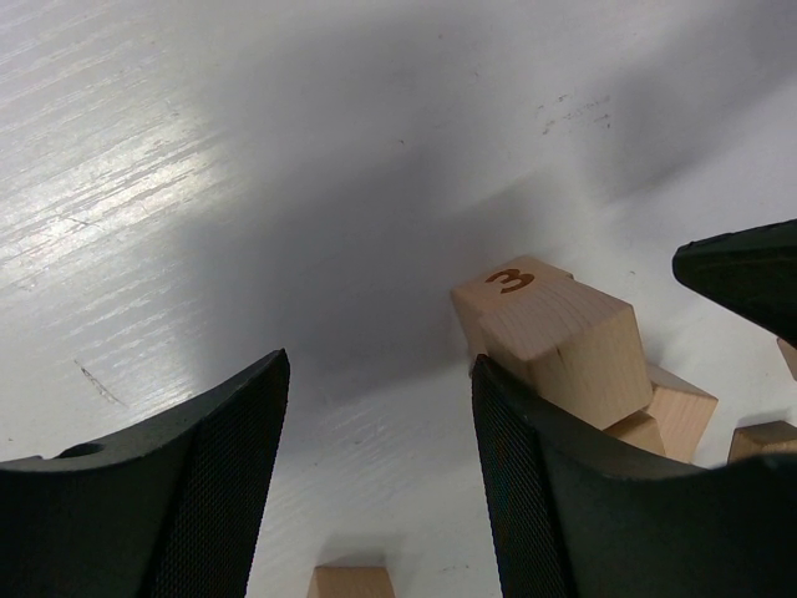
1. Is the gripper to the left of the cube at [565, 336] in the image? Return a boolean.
true
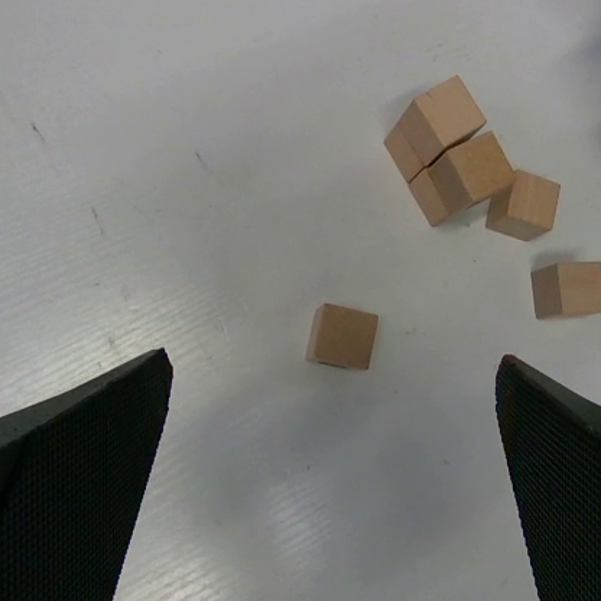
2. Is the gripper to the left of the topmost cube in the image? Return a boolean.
true
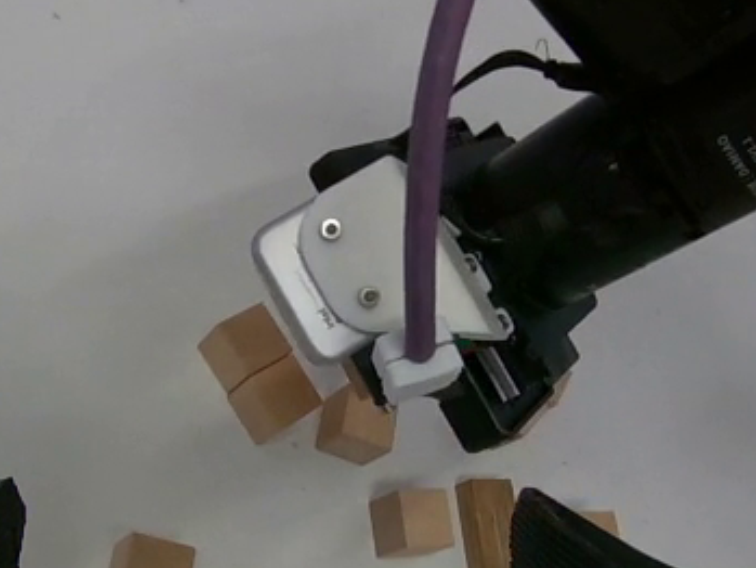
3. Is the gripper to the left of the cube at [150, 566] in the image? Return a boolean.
false
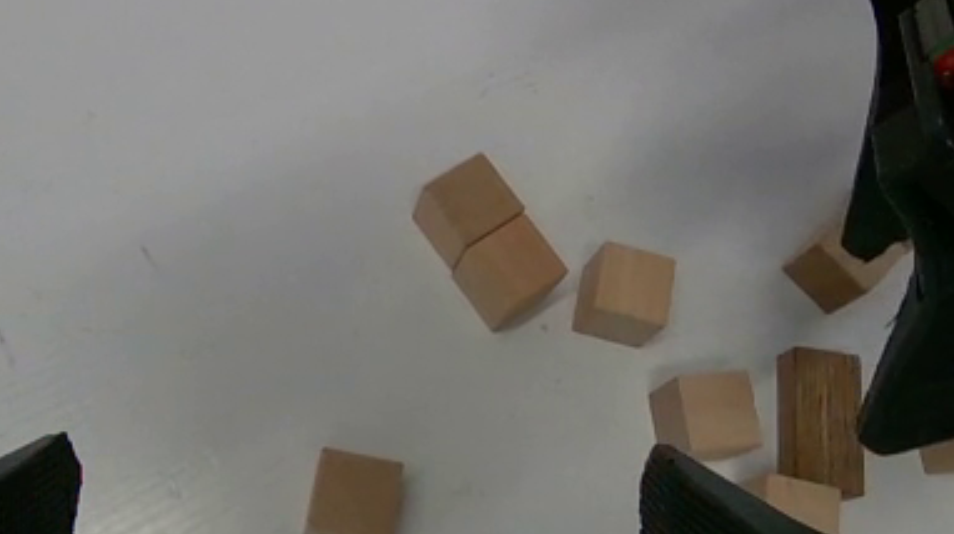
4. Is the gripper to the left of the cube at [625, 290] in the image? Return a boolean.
true
